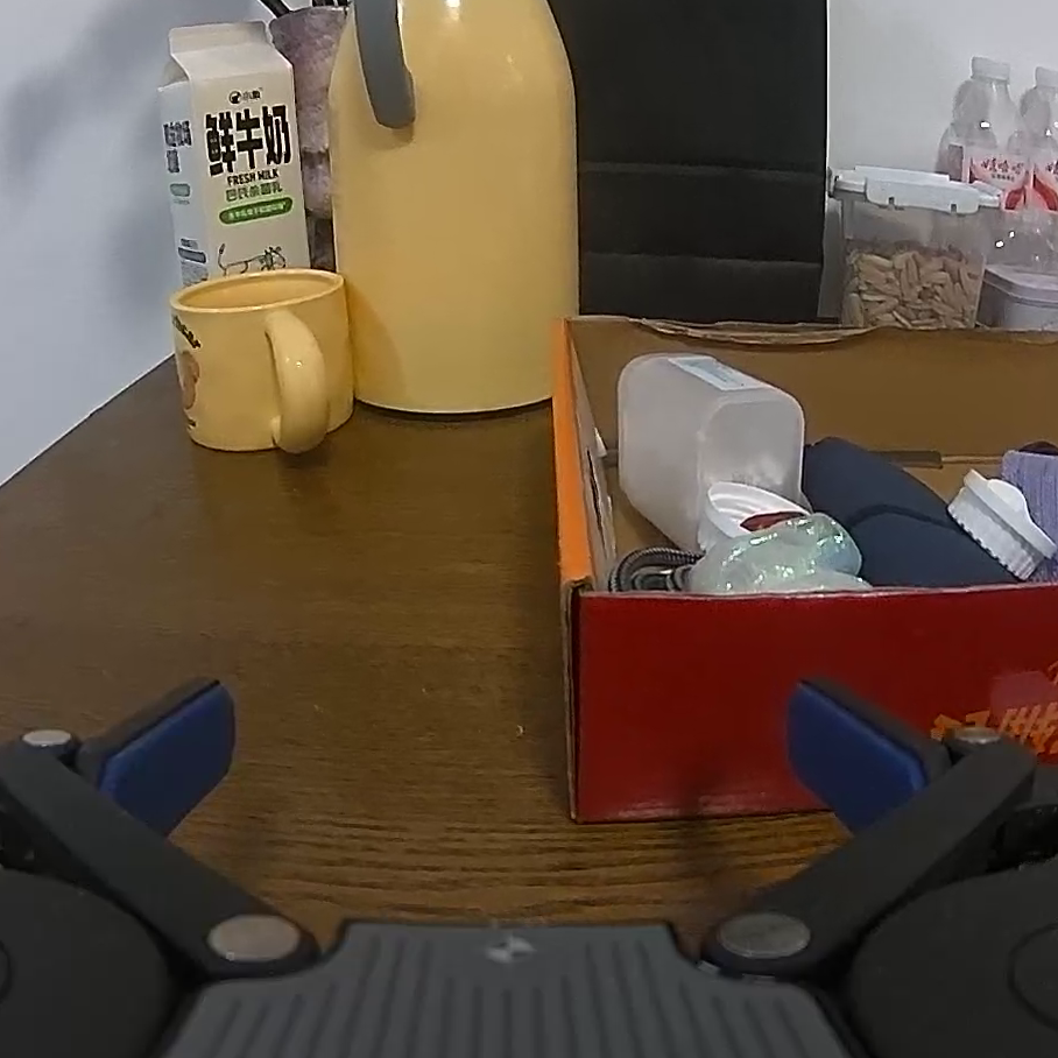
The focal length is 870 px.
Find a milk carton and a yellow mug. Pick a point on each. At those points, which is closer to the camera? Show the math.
Milk carton: pixel (230, 114), depth ≈ 48.9 cm
Yellow mug: pixel (262, 345), depth ≈ 40.5 cm
Compare the depths: 40.5 < 48.9
Answer: yellow mug
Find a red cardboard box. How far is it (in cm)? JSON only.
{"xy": [683, 688], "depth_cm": 18.2}
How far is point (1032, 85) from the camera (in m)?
0.576
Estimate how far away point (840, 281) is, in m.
0.590
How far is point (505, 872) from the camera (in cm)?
19.4
